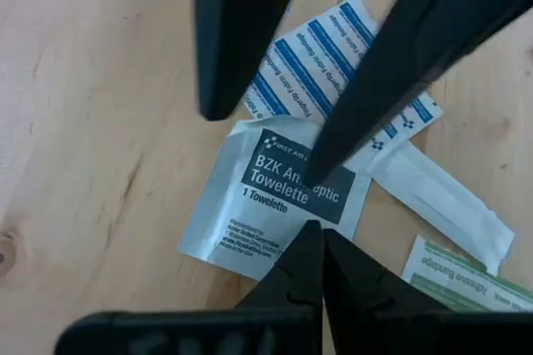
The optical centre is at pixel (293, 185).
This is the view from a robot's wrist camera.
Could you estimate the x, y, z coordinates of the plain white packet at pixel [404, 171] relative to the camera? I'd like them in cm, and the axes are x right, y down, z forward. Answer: 3.4, -0.4, 10.0
